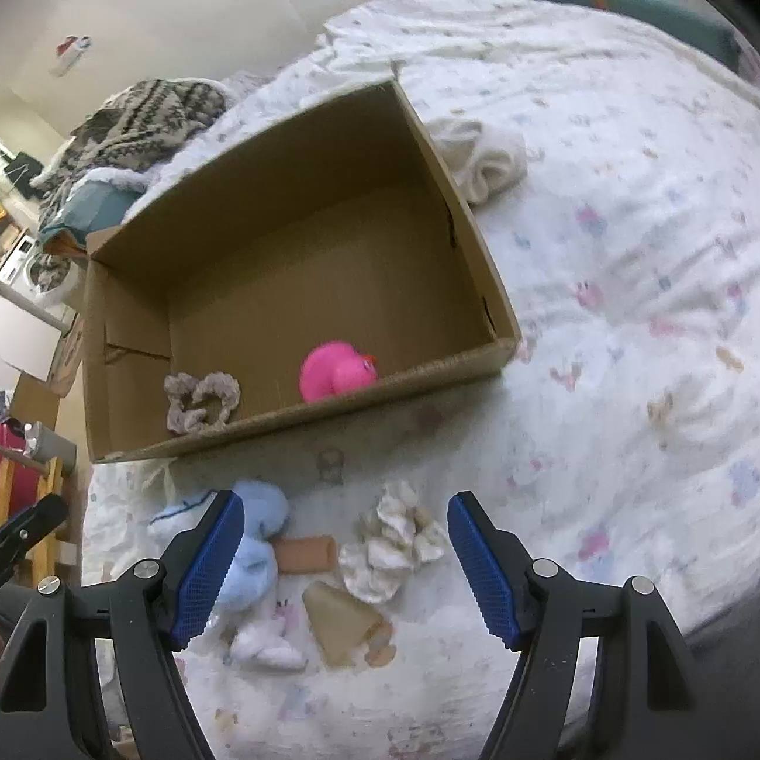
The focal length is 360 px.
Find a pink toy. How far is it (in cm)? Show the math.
Pixel: (337, 371)
Opposite edges: (299, 377), (371, 359)
Apparent span = √((371 - 299)² + (377 - 359)²) = 74 px
Physical span ≈ 4.7 cm
Depth = focal length × physical span / apparent span = 360 × 4.7 / 74 = 22.9 cm
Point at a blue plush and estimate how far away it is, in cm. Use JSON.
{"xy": [258, 543], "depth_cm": 19.2}
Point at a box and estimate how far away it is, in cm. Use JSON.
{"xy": [468, 360], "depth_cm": 14.2}
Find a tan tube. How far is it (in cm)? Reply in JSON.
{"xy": [305, 553], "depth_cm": 20.8}
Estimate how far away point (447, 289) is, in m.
0.234
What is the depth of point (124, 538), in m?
0.291
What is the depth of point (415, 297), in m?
0.242
